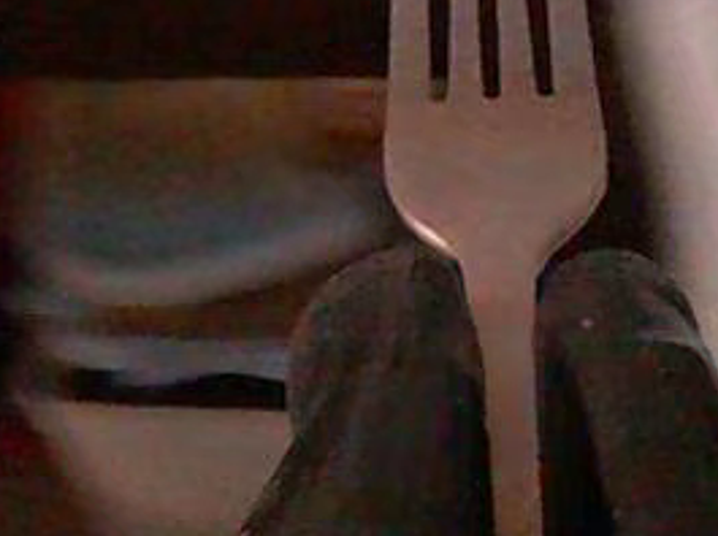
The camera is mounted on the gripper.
<question>Of the silver fork at pixel (494,139) and the point at (239,277), which one is farther from the camera?
[a] the silver fork at pixel (494,139) [b] the point at (239,277)</question>
<answer>[b]</answer>
<question>Taking depth into account, what's the distance between the silver fork at pixel (494,139) and the point at (619,402)?
[a] 4.7 cm [b] 2.4 cm</question>
<answer>[a]</answer>
<question>How far is the point at (646,483) from where the picture was taken?
[a] 10.8 cm [b] 6.4 cm [c] 3.8 cm [d] 18.1 cm</question>
<answer>[b]</answer>
<question>In this picture, how far from the camera is the point at (619,402)?
[a] 13.0 cm [b] 3.7 cm [c] 6.9 cm</question>
<answer>[c]</answer>
<question>Tell me how far into the scene the point at (28,285) sits, measured from the camera.
[a] 88.8 cm [b] 126.1 cm</question>
<answer>[a]</answer>
<question>Depth to the point at (36,412), please.
[a] 89.7 cm [b] 26.7 cm [c] 48.9 cm [d] 164.5 cm</question>
<answer>[a]</answer>
<question>In this picture, how far from the camera is the point at (451,402)?
[a] 2.9 cm [b] 7.0 cm [c] 4.5 cm [d] 1.8 cm</question>
<answer>[b]</answer>
